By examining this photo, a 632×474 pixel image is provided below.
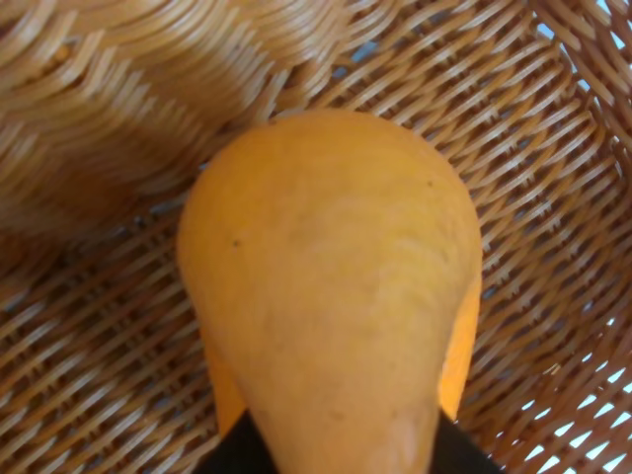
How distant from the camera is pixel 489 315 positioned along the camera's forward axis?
0.565 ft

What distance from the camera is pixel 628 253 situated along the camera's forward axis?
17.5cm
